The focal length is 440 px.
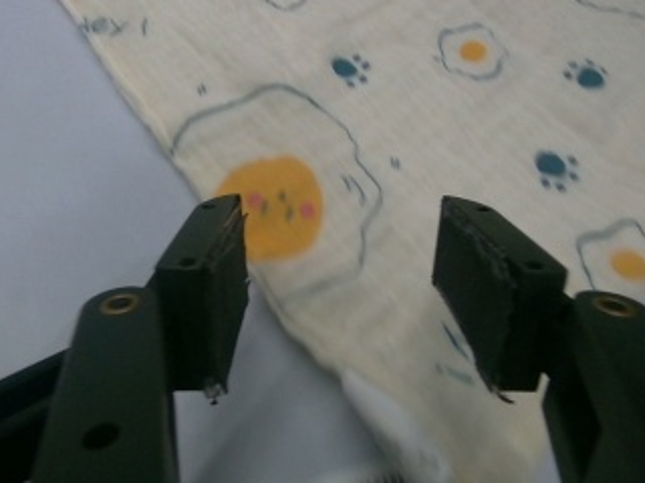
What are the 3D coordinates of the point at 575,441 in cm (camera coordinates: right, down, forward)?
(3.7, 3.0, 6.5)

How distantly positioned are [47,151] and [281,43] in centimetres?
9.7

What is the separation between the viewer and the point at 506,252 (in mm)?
80

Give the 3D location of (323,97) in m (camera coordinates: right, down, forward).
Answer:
(0.000, -0.054, 0.164)

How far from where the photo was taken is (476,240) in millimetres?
87

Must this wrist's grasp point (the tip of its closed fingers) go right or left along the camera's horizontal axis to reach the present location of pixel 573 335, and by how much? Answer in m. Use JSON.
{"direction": "right", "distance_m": 0.037}

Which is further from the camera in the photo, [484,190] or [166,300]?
[484,190]

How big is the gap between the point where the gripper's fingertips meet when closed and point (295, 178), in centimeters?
4.4

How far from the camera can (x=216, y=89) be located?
0.164m

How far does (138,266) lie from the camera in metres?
0.130

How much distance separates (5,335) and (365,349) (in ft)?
0.327

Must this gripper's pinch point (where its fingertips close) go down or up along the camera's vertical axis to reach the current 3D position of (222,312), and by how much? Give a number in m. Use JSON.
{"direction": "down", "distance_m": 0.018}

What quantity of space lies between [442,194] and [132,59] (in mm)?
129

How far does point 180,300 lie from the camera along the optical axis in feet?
0.246

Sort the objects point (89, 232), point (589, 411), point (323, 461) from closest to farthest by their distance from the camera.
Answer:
point (589, 411), point (323, 461), point (89, 232)

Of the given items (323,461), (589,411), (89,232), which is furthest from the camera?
(89,232)

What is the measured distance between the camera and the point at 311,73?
0.169m

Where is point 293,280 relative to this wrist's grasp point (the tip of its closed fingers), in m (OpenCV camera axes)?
(-0.011, 0.016, 0.022)

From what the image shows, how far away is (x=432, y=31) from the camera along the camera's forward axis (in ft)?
0.595

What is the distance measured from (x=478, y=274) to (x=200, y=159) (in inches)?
4.00

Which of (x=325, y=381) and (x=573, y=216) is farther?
(x=573, y=216)

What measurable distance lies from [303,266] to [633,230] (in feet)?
0.356

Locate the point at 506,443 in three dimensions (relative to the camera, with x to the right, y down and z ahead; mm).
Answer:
(47, 52, 112)

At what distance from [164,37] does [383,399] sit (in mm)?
160

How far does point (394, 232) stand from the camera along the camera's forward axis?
5.47 inches

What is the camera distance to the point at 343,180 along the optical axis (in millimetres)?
147

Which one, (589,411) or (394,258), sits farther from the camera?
(394,258)
